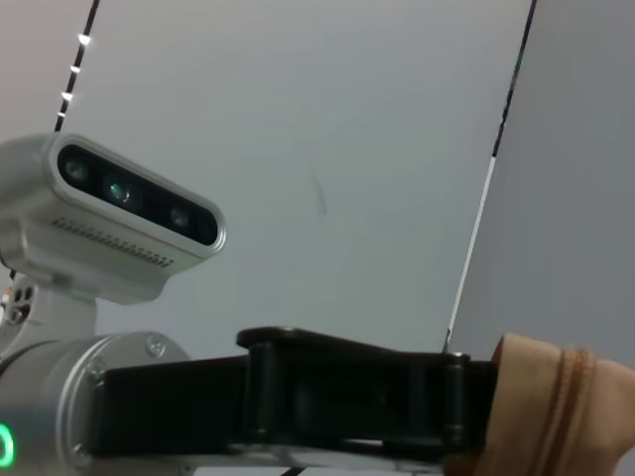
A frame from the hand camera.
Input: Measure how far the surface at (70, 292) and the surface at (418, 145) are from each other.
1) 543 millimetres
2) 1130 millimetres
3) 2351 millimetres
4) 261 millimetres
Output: 1
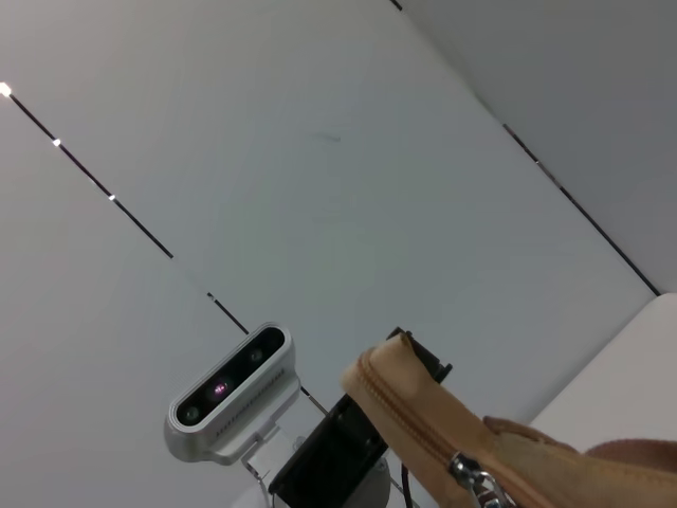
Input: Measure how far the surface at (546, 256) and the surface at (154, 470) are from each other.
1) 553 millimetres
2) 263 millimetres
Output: 1
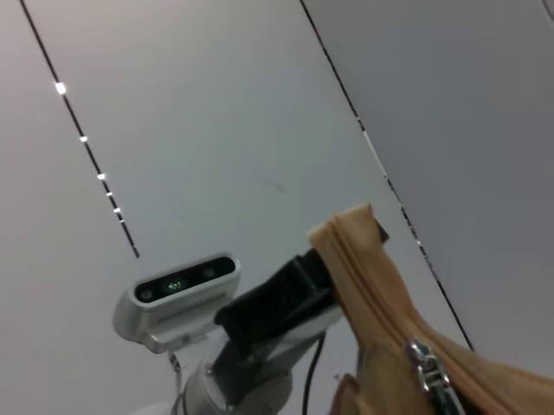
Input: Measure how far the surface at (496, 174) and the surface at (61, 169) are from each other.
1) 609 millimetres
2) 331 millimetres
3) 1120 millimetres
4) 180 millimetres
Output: 1
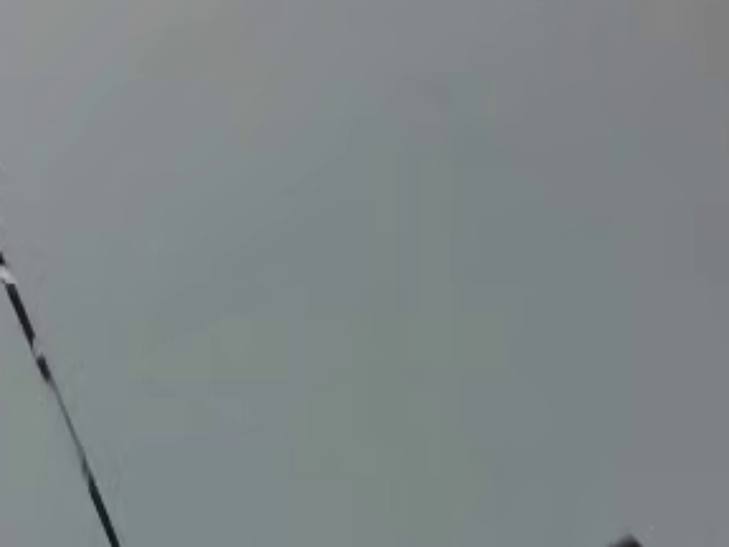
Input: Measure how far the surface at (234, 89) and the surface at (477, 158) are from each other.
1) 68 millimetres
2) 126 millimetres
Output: 2
